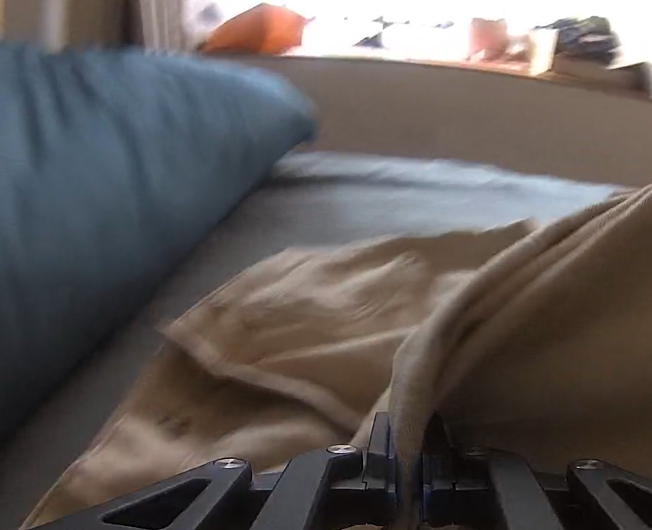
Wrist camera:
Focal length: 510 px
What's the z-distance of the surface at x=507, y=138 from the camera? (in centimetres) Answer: 139.7
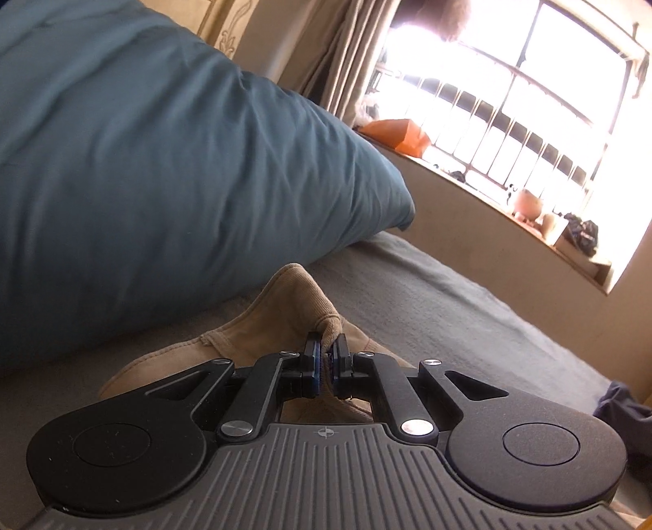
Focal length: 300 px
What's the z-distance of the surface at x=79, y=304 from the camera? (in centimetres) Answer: 12.0
